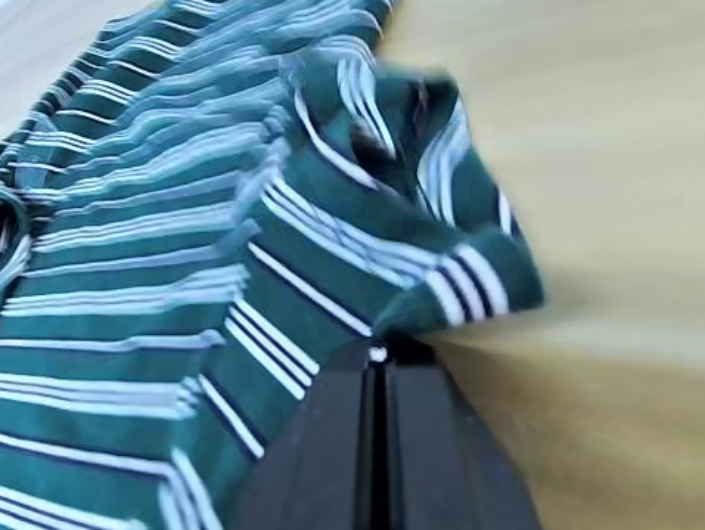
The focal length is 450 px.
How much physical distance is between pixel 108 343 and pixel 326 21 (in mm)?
163

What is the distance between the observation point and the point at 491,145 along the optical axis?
0.138m

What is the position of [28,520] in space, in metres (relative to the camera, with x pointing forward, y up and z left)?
(0.150, -0.082, 0.104)

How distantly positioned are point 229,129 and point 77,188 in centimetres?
10.1

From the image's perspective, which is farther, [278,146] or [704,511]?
[278,146]

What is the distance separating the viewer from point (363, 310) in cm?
12.2

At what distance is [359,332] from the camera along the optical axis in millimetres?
120

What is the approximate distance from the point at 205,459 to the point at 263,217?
0.260 ft

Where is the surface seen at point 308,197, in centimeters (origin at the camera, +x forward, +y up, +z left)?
(15.2, 2.2, 1.4)

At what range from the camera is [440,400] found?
0.074 m

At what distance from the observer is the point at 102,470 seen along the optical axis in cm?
14.5

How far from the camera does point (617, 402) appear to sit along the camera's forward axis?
9.0 centimetres

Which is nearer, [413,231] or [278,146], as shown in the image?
[413,231]

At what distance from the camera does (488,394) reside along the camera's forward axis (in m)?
0.099

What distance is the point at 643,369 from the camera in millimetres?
90

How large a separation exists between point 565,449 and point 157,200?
190 mm

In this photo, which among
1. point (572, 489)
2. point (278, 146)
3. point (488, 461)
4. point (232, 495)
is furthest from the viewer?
point (278, 146)

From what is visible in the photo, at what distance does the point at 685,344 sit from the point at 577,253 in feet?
0.104

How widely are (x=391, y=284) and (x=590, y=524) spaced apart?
70 mm

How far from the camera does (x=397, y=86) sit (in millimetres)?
157

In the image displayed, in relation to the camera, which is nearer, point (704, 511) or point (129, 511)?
point (704, 511)

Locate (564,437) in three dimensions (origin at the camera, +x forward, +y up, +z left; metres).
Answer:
(0.092, -0.038, -0.046)

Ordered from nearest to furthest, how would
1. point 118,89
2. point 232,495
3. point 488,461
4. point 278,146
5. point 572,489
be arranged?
point 488,461 → point 572,489 → point 232,495 → point 278,146 → point 118,89
